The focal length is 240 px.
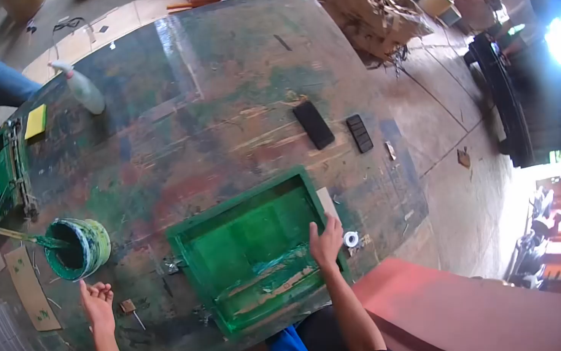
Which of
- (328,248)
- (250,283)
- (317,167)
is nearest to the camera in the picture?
(328,248)

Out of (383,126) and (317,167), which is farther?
(383,126)

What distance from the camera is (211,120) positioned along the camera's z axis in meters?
0.695

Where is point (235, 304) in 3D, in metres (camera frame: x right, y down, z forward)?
(-0.130, 0.392, 0.623)

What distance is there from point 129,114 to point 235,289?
2.095 feet

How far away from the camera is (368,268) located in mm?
793

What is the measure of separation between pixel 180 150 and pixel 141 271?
0.393m

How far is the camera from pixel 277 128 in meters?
0.735

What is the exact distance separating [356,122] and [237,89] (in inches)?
17.50

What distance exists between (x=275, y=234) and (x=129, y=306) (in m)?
0.537

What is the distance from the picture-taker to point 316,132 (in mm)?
776

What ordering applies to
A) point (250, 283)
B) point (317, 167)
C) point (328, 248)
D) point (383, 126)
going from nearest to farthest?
1. point (328, 248)
2. point (250, 283)
3. point (317, 167)
4. point (383, 126)

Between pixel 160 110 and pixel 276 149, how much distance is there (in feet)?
1.276

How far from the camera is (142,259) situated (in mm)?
577

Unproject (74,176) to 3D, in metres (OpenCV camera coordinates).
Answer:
(-0.678, 0.001, 0.553)

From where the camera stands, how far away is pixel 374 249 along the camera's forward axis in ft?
2.629

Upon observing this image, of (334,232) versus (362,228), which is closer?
(334,232)

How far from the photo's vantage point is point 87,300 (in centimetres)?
33.6

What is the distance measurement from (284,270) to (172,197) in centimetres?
40.4

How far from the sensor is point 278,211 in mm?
698

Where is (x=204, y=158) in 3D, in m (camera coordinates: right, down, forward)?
(-0.224, -0.052, 0.668)

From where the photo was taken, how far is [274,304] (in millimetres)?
658

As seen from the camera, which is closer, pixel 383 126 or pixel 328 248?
pixel 328 248
